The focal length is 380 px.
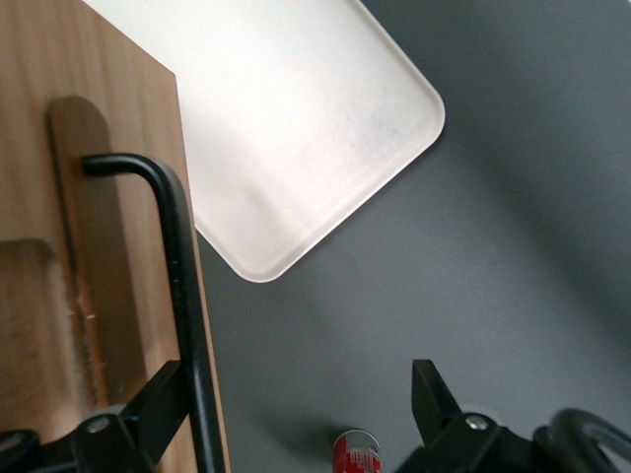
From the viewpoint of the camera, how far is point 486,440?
3.45 inches

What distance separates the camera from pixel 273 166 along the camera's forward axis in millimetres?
391

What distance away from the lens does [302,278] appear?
0.407 meters

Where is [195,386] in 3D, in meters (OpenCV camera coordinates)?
(-0.043, 0.052, 0.131)

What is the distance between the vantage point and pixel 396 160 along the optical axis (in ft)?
1.258

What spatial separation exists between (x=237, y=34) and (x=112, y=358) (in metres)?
0.340

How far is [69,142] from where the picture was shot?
133 mm

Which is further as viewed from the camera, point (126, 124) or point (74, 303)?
point (126, 124)

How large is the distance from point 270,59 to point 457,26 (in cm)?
18.5

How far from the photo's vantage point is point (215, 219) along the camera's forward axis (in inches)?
15.78

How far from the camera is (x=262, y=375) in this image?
42.4cm

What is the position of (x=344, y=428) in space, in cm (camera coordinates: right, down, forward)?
(2.8, 21.6, 42.7)

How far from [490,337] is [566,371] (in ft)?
0.298

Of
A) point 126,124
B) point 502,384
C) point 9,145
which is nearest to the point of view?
point 9,145

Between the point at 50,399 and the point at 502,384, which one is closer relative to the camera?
the point at 50,399

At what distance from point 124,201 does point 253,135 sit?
0.244 m

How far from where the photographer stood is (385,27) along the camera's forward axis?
36.7cm

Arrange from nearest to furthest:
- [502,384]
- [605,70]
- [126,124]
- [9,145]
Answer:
[9,145] → [126,124] → [605,70] → [502,384]

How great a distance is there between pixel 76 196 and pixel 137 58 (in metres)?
0.089

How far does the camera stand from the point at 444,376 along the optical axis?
412 millimetres

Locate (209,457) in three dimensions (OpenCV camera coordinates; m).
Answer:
(-0.038, 0.076, 0.130)

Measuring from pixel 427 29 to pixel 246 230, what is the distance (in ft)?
0.880

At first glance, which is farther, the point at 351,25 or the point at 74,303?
the point at 351,25
